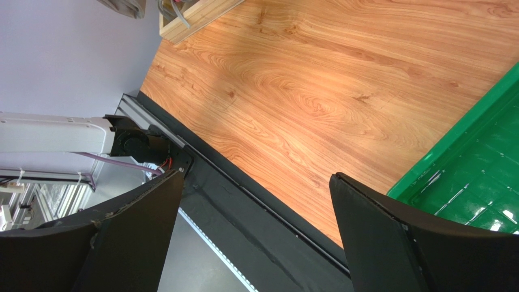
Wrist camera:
[request] For alignment with the green plastic tray at column 460, row 185, would you move the gripper left or right?
[reply] Easy: right.
[request] What forward distance along the tool axis separates the fingertips from the green plastic tray at column 460, row 185?
[reply] About 8cm, forward only.
